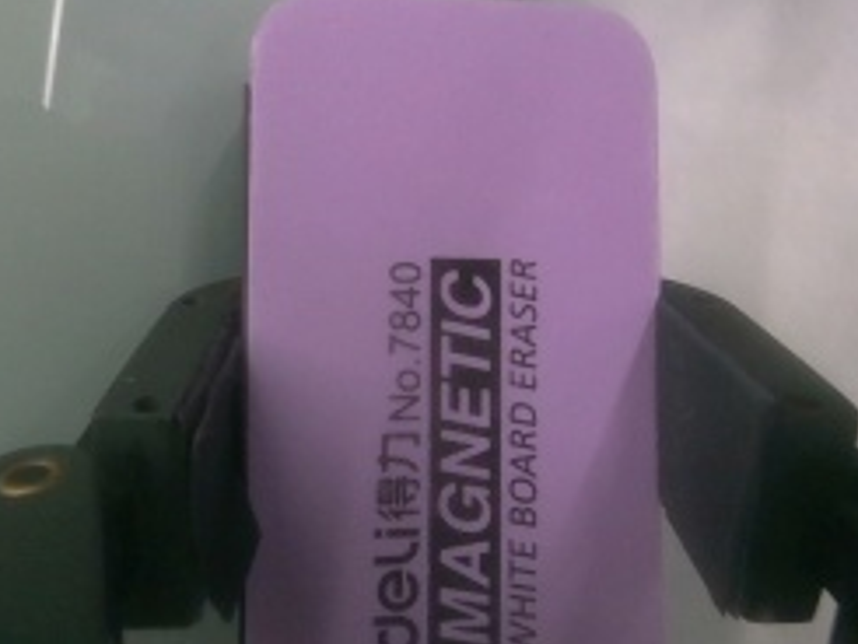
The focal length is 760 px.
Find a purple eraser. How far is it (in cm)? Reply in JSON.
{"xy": [453, 299], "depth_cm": 8.1}
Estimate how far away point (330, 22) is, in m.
0.085
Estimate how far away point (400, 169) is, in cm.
8.3
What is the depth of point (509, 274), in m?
0.083
